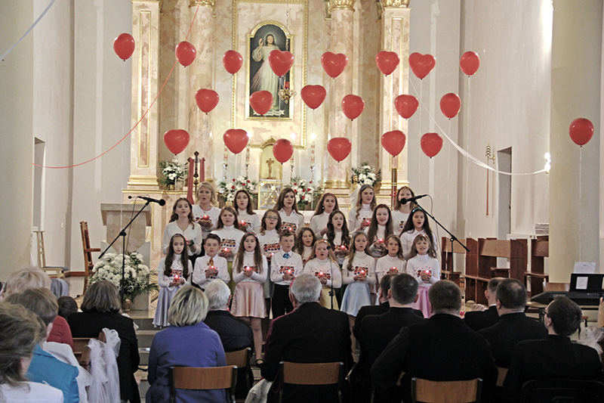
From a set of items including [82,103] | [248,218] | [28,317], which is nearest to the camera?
[28,317]

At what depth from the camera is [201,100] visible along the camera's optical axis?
431 inches

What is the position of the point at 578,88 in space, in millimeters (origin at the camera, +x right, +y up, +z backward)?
(3490, 1428, -8484)

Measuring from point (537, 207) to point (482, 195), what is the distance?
9.00 feet

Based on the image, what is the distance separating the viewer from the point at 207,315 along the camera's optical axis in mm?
4680

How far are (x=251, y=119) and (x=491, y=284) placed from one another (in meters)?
11.0

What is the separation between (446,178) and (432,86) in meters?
2.06

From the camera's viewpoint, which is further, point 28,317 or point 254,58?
point 254,58

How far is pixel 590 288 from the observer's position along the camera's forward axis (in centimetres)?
687

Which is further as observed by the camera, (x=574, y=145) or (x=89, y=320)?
(x=574, y=145)

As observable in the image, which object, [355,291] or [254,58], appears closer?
[355,291]

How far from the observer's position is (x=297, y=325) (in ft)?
14.4

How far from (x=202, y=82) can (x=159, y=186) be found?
242cm

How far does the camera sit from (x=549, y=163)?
10430 mm

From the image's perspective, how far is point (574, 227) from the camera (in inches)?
337

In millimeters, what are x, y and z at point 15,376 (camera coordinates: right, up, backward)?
(-1014, -617, -2381)

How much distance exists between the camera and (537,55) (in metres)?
11.1

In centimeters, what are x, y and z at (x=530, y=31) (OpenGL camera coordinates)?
(390, 290, -1148)

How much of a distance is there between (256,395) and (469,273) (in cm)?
751

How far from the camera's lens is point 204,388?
396 cm

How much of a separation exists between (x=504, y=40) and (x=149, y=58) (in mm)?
7197

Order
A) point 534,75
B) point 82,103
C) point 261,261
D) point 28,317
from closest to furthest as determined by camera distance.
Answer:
point 28,317 → point 261,261 → point 534,75 → point 82,103

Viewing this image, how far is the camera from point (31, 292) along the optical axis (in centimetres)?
366
